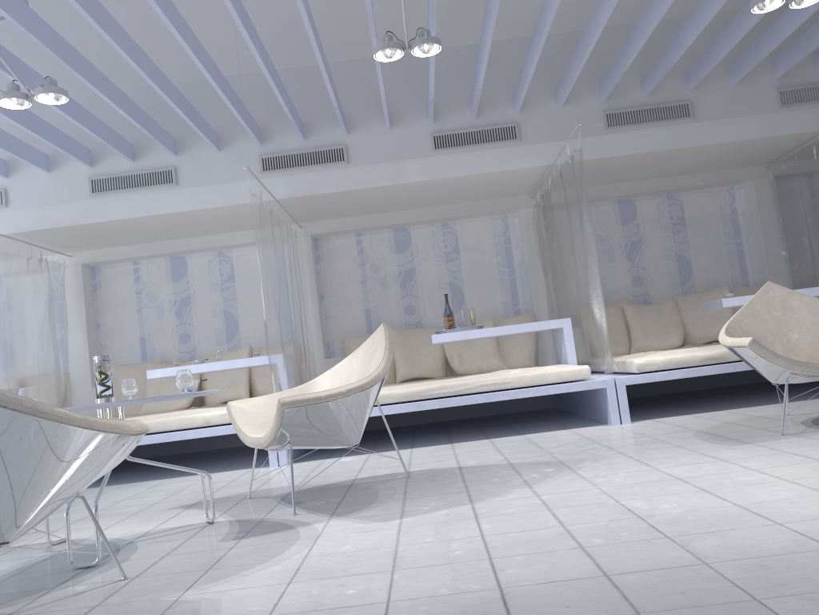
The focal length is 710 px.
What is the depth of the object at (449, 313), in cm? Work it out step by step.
Edges: (446, 293), (450, 329)
True size ≈ 29.0 cm
Size in the image = √((450 - 446)² + (329 - 293)²) = 36 px
Distance = focal length · true size / size in the image = 710 · 29.0 / 36 = 571.9 cm
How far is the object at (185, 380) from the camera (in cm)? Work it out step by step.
Edges: (185, 368), (185, 392)
True size ≈ 9.2 cm
Size in the image = 392 - 368 = 24 px
Distance = focal length · true size / size in the image = 710 · 9.2 / 24 = 272.2 cm
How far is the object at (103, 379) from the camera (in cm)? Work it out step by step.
Edges: (101, 354), (105, 402)
True size ≈ 18.6 cm
Size in the image = √((105 - 101)² + (402 - 354)²) = 48 px
Distance = focal length · true size / size in the image = 710 · 18.6 / 48 = 275.1 cm
